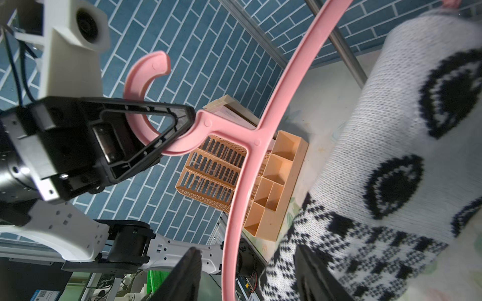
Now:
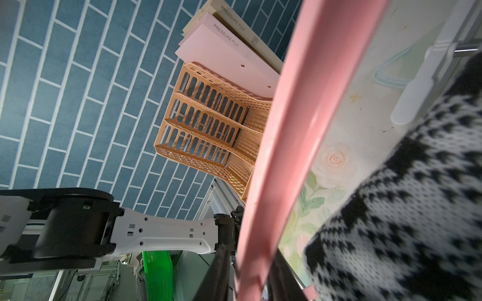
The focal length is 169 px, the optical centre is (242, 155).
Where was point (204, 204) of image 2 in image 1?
[211, 240]
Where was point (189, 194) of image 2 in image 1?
[199, 230]
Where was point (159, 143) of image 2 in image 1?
[179, 185]
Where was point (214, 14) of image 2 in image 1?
[225, 105]
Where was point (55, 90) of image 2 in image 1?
hidden
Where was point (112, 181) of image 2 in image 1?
[138, 217]
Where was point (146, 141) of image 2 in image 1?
[169, 183]
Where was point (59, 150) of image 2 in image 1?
[105, 191]
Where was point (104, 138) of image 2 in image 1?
[138, 182]
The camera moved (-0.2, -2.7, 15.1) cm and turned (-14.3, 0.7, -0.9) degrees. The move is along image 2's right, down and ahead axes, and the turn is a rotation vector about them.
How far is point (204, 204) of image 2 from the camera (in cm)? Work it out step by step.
Match in image 1: (211, 240)
Lens distortion: small, but non-square pixels can throw off triangulation
Depth ~ 71.5 cm
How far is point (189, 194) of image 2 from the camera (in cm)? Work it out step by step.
Match in image 1: (199, 230)
Lens distortion: small, but non-square pixels can throw off triangulation
Depth ~ 68.9 cm
